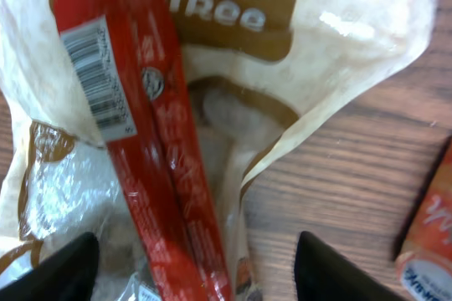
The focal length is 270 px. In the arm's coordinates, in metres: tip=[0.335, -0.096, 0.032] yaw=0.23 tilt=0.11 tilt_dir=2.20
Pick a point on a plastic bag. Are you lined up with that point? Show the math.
Plastic bag: pixel (284, 58)
Where the gripper would land: (194, 191)
Offset right in the picture ≈ 0.031 m
Offset up in the picture ≈ 0.063 m
Picture right, in the arm's axes = (cos(yaw), sin(yaw)) = (cos(0.23), sin(0.23)) = (0.974, 0.228)
Picture up, in the arm's axes = (-sin(yaw), cos(yaw)) = (-0.228, 0.974)
Move = offset right × picture right + offset up × picture up = 0.031 × (0.974, 0.228) + 0.063 × (-0.228, 0.974) = (0.016, 0.068) m
Target = tip + move = (0.335, -0.096) + (0.016, 0.068) = (0.351, -0.028) m
Distance to move = √(0.016² + 0.068²) = 0.070 m
Lined up (within 0.02 m)? 0.070 ≥ 0.02, so no
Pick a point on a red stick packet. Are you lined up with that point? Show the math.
Red stick packet: pixel (125, 100)
Where the gripper would land: (194, 191)
Offset right in the picture ≈ -0.019 m
Offset up in the picture ≈ 0.051 m
Picture right, in the arm's axes = (cos(yaw), sin(yaw)) = (cos(0.23), sin(0.23)) = (0.974, 0.228)
Picture up, in the arm's axes = (-sin(yaw), cos(yaw)) = (-0.228, 0.974)
Move = offset right × picture right + offset up × picture up = -0.019 × (0.974, 0.228) + 0.051 × (-0.228, 0.974) = (-0.030, 0.045) m
Target = tip + move = (0.335, -0.096) + (-0.030, 0.045) = (0.305, -0.051) m
Distance to move = √((-0.030)² + 0.045²) = 0.054 m
Lined up (within 0.02 m)? 0.054 ≥ 0.02, so no
